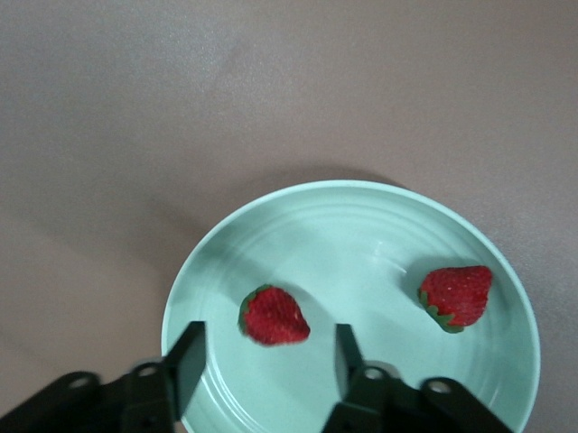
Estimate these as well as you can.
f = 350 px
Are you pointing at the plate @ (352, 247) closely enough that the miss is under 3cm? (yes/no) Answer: no
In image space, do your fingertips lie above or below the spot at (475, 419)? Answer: above
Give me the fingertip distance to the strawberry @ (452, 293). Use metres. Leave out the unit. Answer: 0.095
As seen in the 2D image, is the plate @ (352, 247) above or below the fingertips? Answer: above
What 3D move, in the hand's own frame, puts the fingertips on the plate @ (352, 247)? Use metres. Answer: 0.044 to the right, 0.044 up and 0.035 forward
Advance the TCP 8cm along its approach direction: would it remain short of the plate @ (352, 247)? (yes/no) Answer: no
